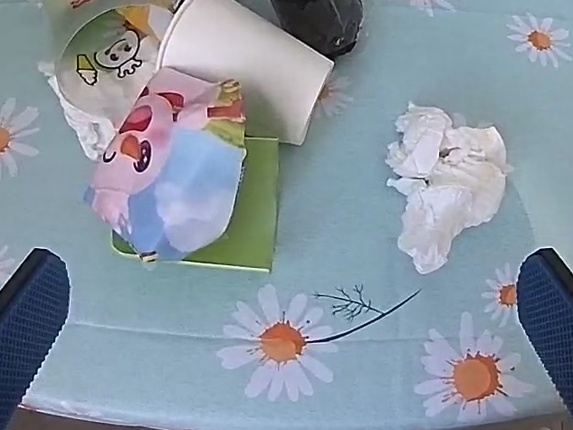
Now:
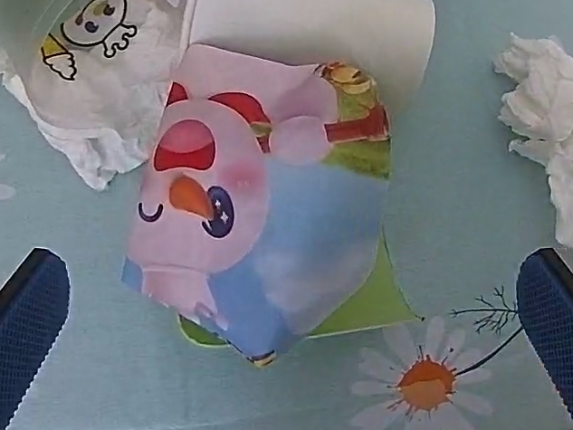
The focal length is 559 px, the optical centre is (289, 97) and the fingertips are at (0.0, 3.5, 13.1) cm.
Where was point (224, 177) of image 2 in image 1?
[151, 135]
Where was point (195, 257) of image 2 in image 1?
[124, 183]
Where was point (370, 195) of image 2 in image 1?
[228, 155]
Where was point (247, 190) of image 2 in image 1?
[160, 143]
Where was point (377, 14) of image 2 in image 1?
[285, 67]
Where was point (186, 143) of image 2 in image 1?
[138, 117]
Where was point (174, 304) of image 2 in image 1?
[107, 217]
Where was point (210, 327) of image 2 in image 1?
[124, 234]
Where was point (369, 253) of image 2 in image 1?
[228, 199]
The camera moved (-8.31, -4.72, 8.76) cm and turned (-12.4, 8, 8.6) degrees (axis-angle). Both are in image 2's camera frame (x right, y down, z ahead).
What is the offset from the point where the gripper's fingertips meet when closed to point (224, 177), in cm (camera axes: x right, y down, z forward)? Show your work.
In image 1: (151, 135)
Lens distortion: small
Without the rotation = (151, 135) rotated by (12.4, -8, -8.6) degrees = (62, 40)
Shift in x = 62 − 224 = -162 px
Pixels from centre = 62 − 289 = -227 px
Depth = (focal length × move right − pixels from centre × move ahead) / shift = (559 × (-8.31) − (-227) × 8.76) / (-162) = (-4645.29 − (-1988.52)) / (-162) = -2656.77 / (-162) = 16.4 cm
Right of the camera = (x − centre x) × depth / focal length = (224 − 289) × 16.4 / 559 = -1.9 cm
Down from the camera = (y − centre y) × depth / focal length = (177 − 97) × 16.4 / 559 = 2.3 cm
From the fingertips = (right, down, depth) − fingertips = (-1.9, 2.3, 16.4) − (0.0, 3.5, 13.1) = (-1.9, -1.2, 3.3) cm
Between the fingers? no
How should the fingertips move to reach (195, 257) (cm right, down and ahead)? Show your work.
In image 1: (124, 183)
Lens distortion: small
Without the rotation = (124, 183) rotated by (12.4, -8, -8.6) degrees = (45, 93)
Shift in y = 93 − 257 = -164 px
Pixels from centre = 93 − 97 = -4 px
Depth = (focal length × move down − pixels from centre × move ahead) / shift = (559 × (-4.72) − (-4) × 8.76) / (-164) = (-2638.48 − (-35.04)) / (-164) = -2603.44 / (-164) = 15.9 cm
Right of the camera ≈ -2.8 cm
Down from the camera ≈ 4.7 cm
From the fingertips = (right, down, depth) − fingertips = (-2.8, 4.7, 15.9) − (0.0, 3.5, 13.1) = (-2.8, 1.2, 2.8) cm
Between the fingers? no
